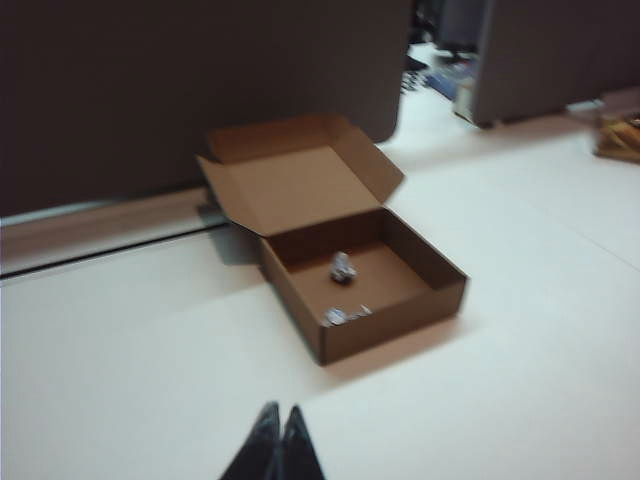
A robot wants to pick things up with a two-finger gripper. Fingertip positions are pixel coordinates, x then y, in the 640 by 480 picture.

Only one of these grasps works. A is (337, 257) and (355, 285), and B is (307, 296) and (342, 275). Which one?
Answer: A

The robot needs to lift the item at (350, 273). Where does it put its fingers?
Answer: [[322, 280], [361, 267]]

